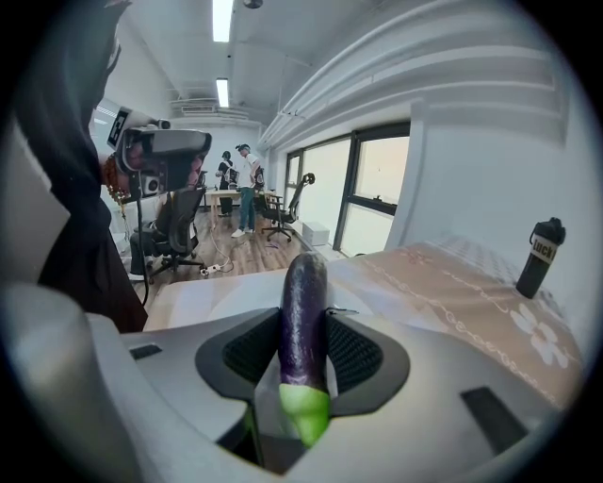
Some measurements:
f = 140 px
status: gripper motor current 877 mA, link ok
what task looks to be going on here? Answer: gripping an eggplant
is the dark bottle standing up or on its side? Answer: It's standing upright.
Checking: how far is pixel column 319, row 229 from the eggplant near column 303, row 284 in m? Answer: 2.18 m
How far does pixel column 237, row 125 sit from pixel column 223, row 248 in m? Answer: 3.87 m
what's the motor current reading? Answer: 877 mA
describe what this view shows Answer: A gripper holds a purple eggplant above a table with a floral tablecloth, with people and office chairs in the room behind.
